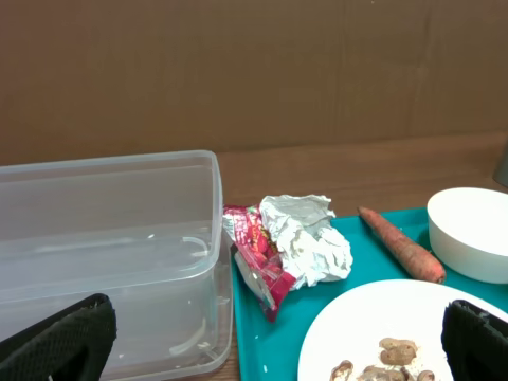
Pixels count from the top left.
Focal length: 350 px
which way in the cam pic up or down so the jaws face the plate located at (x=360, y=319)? Down from the camera's view.
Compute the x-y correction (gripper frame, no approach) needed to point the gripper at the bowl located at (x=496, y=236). You'd move 0.231 meters right and 0.131 meters down.
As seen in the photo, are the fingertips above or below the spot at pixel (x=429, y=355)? The fingertips appear above the spot at pixel (x=429, y=355) in the photo.
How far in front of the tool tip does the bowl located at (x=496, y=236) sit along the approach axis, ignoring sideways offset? Around 0.236 meters to go.
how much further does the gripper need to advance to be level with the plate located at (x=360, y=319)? Roughly 0.136 meters ahead of the tips.
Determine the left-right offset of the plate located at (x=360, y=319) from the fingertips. Around 0.066 meters right.
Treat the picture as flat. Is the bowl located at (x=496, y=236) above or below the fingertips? In the picture, the bowl located at (x=496, y=236) is above the fingertips.
